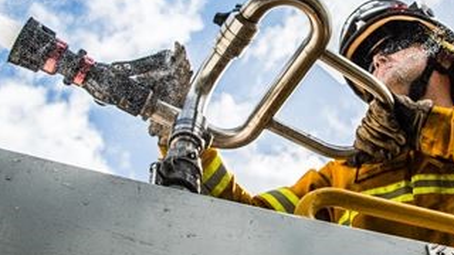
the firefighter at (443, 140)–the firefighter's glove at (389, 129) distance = 9.3 centimetres.
